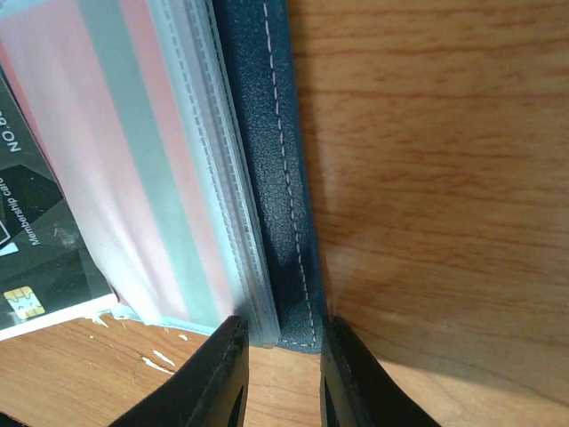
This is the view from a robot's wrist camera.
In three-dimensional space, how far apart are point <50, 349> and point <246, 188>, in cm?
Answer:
Roughly 16.3 centimetres in a straight line.
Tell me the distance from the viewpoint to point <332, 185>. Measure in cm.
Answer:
That's 7.8 centimetres.
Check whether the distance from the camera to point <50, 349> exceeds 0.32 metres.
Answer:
No
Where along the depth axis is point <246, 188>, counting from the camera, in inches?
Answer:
About 3.1 inches from the camera.
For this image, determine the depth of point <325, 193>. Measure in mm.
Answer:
79 millimetres, roughly.
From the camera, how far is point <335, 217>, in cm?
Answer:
Somewhere near 8.1 centimetres.
